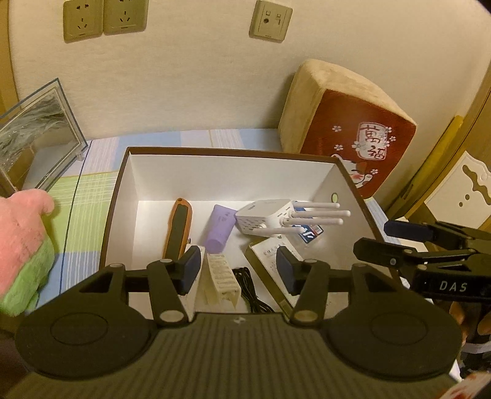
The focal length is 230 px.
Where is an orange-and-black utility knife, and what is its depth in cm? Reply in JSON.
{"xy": [178, 227], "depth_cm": 33.4}
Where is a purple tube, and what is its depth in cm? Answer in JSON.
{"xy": [219, 229], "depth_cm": 34.9}
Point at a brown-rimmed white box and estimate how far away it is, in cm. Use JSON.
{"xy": [214, 151], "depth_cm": 32.1}
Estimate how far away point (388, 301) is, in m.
0.058
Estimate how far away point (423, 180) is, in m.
1.201
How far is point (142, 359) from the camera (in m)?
0.041
